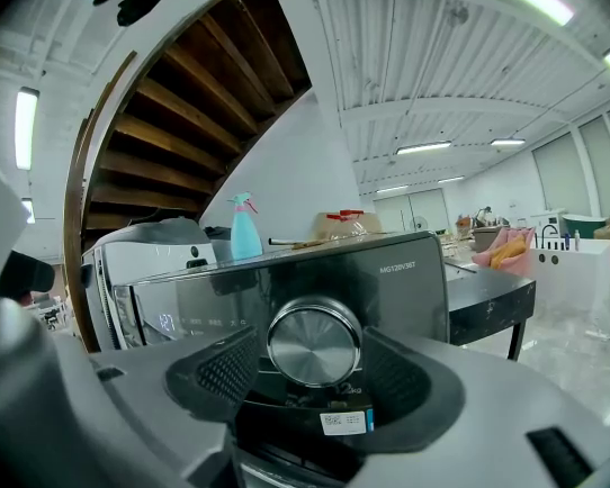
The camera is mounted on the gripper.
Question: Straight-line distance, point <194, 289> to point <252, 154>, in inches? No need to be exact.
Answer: 77

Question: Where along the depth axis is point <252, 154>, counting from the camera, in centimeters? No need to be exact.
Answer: 170

